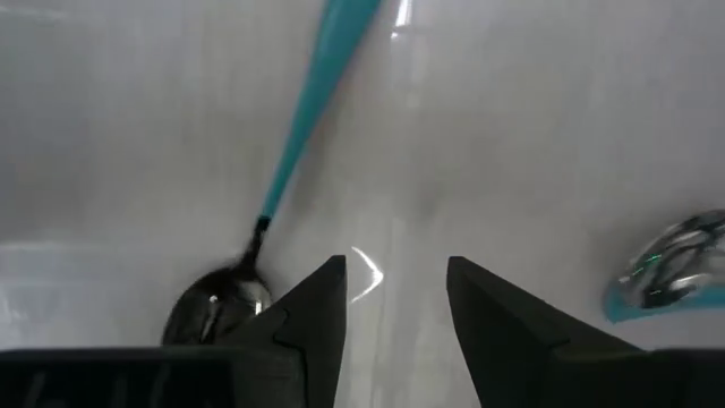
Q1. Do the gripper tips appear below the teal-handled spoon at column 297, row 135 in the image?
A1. yes

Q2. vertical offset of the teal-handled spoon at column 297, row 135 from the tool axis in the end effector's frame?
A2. 1.5in up

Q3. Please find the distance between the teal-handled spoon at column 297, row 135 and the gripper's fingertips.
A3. 2.1in

